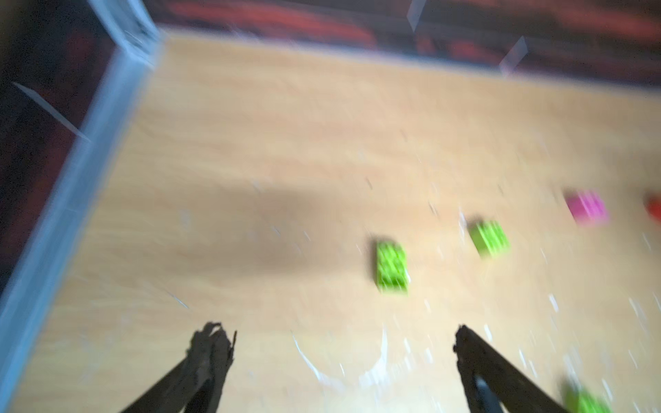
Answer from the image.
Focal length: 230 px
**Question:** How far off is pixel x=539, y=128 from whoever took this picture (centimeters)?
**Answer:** 41.6 centimeters or so.

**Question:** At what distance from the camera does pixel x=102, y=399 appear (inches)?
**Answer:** Roughly 8.0 inches.

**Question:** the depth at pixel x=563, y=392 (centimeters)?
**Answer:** Around 25.2 centimeters.

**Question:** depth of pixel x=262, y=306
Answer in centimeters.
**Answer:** 24.8 centimeters or so.

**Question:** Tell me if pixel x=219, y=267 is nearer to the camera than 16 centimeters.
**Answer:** No.

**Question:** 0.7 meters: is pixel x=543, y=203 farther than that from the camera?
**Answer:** No.

